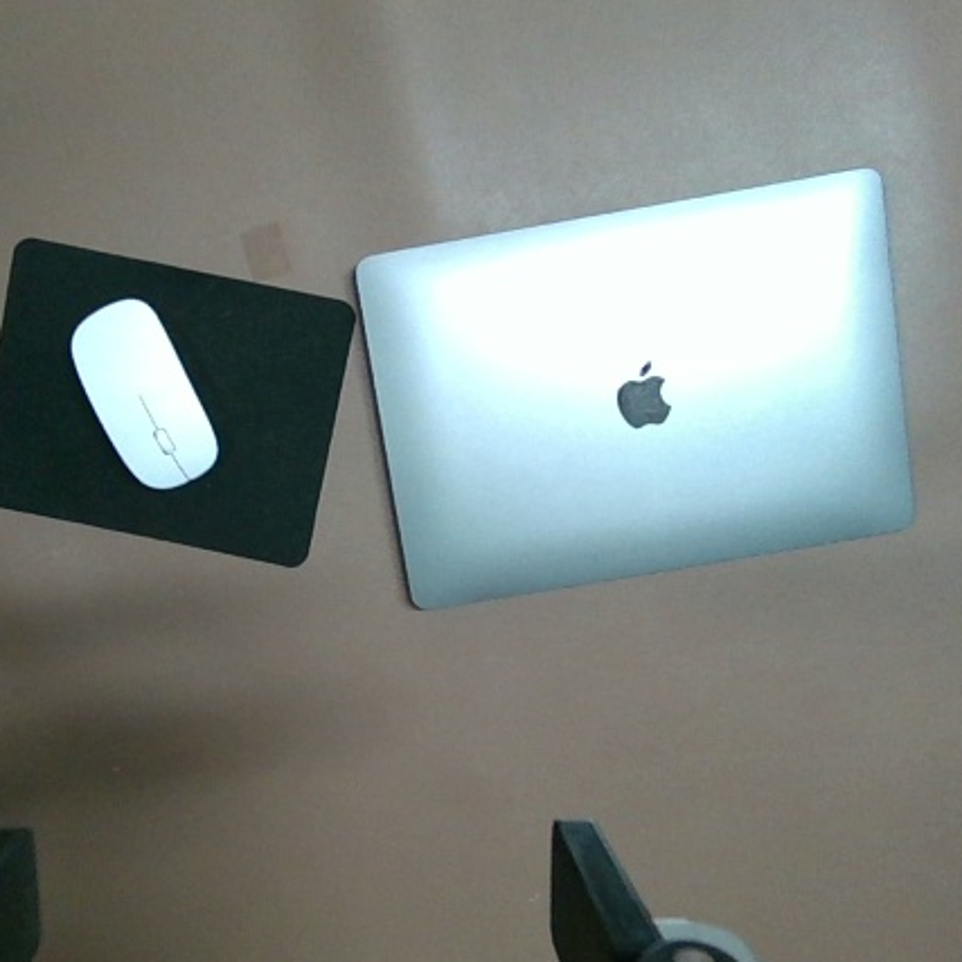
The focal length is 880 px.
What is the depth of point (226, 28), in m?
0.496
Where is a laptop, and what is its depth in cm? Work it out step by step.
Location: (640, 395)
Edges: (383, 434), (896, 347)
Apparent size = √((896 − 383)² + (434 − 347)²) = 520 px
Physical size ≈ 30.2 cm
Distance from the camera = focal length × physical size / apparent size = 880 × 30.2 / 520 = 51.1 cm
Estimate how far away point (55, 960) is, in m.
0.573
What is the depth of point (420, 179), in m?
0.504
